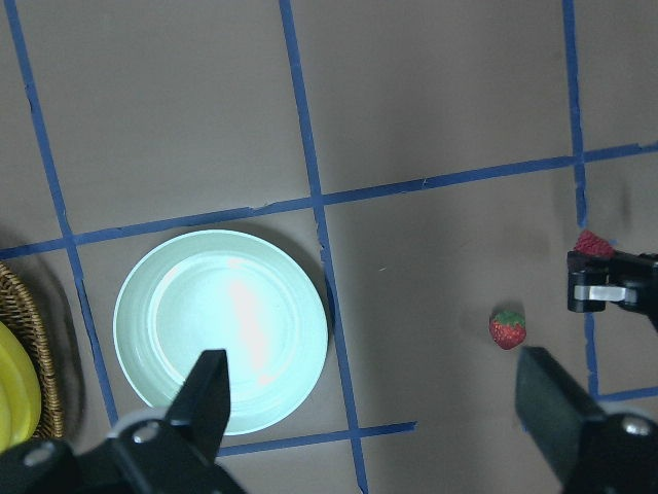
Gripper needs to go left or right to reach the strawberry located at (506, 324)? Right.
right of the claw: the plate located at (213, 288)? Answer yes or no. No.
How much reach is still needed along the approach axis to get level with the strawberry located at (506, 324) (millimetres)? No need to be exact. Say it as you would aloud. Two hundred sixty-eight millimetres.
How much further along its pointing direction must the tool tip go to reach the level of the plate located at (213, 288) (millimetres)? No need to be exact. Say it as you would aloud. Two hundred eighty-six millimetres.
